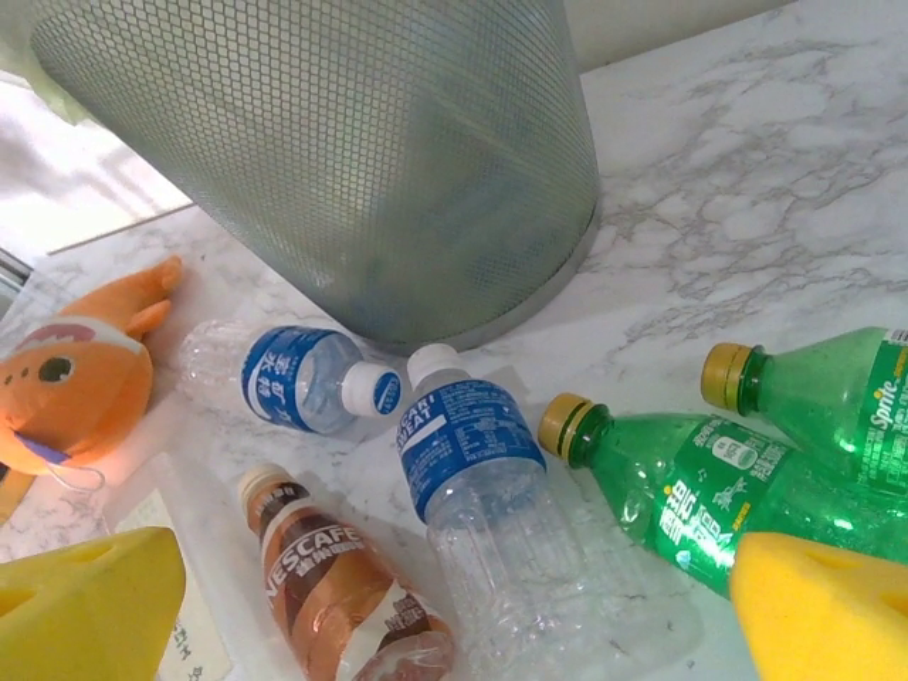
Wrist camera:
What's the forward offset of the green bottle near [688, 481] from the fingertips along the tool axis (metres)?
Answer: 0.09
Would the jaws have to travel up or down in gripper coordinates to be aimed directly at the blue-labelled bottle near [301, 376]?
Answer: down
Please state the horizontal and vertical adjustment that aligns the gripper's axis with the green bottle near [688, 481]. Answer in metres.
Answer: 0.08 right, then 0.05 down
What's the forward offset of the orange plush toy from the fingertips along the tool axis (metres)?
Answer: 0.27
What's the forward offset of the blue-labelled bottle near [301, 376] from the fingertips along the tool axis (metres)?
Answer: 0.21
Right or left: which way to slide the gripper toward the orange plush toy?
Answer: left
